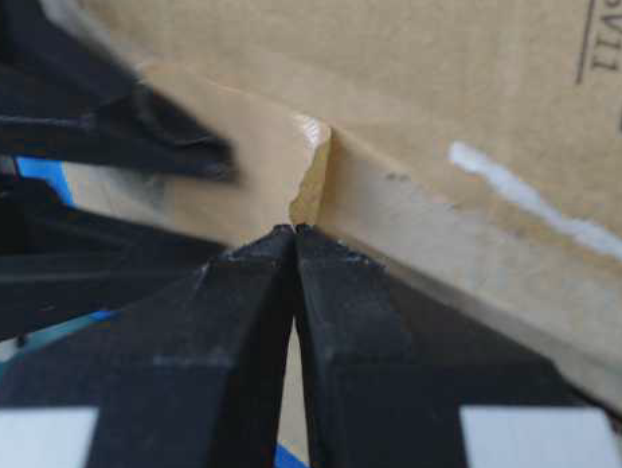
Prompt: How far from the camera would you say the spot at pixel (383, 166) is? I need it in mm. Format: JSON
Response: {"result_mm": 142}

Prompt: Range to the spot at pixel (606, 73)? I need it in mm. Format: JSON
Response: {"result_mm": 102}

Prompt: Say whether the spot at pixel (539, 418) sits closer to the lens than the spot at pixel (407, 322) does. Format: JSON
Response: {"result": true}

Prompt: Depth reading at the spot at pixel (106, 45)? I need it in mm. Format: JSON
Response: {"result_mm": 198}

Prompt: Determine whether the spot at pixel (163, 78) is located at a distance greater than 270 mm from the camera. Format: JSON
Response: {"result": false}

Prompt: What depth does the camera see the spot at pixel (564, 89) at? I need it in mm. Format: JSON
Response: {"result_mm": 108}

